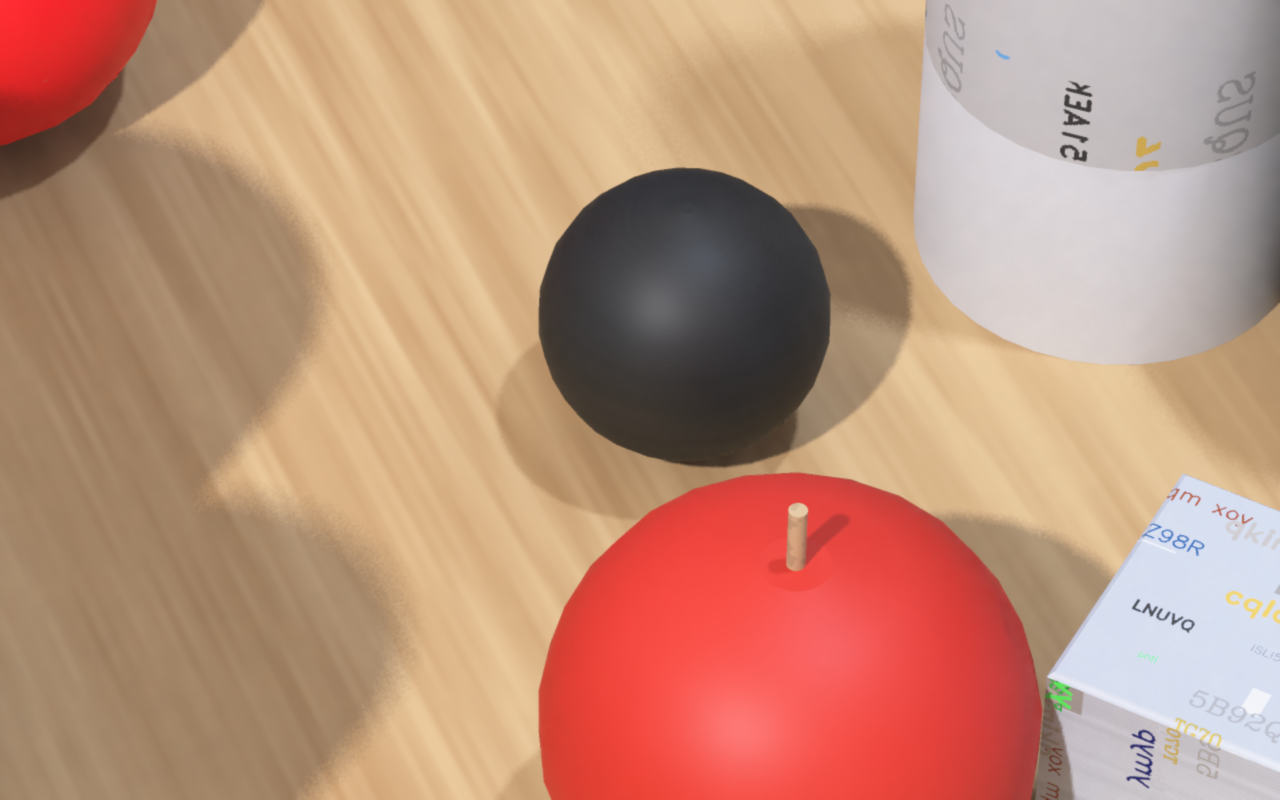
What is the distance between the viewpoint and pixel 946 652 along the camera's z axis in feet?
2.304

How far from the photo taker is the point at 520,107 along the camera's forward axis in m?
0.857

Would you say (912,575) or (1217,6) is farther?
(1217,6)

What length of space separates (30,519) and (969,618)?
0.517 feet

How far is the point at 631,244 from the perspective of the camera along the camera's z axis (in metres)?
0.777

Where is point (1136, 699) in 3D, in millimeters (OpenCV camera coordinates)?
(65, 39, 718)

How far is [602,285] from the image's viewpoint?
777 mm

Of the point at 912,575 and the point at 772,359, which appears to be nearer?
the point at 912,575

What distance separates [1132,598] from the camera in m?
0.730

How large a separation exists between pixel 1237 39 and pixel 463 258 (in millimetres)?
130

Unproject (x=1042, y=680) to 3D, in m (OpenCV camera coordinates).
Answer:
(0.057, 0.040, 0.774)

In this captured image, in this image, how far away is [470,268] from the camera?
0.831 metres

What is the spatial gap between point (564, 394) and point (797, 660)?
105mm

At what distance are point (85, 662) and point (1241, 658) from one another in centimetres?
16.7

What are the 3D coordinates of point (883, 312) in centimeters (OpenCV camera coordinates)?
(3.7, -1.3, 82.5)

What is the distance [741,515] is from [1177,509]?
0.067 m

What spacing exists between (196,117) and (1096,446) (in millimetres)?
154

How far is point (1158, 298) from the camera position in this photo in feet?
2.652

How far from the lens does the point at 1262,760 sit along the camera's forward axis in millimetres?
711

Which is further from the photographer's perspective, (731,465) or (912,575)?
(731,465)

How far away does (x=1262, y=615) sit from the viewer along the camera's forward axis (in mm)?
728
